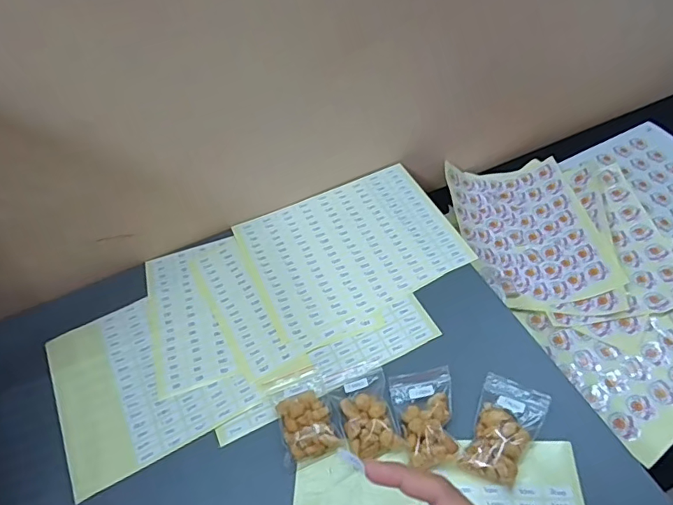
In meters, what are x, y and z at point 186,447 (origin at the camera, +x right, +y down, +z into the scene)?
(-0.122, 0.159, 0.398)

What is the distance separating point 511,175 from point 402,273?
0.268 meters

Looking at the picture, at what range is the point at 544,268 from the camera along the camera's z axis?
21.56 inches

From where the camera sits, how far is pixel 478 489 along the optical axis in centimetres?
35.1

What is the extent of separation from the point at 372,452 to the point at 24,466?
0.280m

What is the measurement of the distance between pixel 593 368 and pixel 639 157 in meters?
0.345

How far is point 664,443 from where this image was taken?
16.55 inches

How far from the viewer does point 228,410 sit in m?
0.412

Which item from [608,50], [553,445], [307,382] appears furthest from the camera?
[608,50]

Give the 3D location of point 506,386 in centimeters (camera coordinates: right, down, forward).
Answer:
(13.6, 10.8, 38.6)

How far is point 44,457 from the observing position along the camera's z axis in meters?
0.401

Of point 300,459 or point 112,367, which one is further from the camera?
point 112,367

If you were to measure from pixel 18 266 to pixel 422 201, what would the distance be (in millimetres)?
403

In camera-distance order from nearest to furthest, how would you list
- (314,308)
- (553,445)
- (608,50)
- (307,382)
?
1. (553,445)
2. (307,382)
3. (314,308)
4. (608,50)

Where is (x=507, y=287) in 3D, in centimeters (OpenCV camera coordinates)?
(18.5, 3.9, 52.6)

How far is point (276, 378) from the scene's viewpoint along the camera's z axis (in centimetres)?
42.3

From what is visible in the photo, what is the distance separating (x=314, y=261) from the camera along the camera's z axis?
50.3 centimetres

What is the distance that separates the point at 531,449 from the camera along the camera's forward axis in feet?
1.199

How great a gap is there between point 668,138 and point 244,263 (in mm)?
601

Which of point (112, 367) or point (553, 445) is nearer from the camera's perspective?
point (553, 445)

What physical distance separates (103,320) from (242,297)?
0.461ft

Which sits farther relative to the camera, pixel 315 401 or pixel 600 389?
pixel 600 389

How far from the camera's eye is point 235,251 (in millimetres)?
521
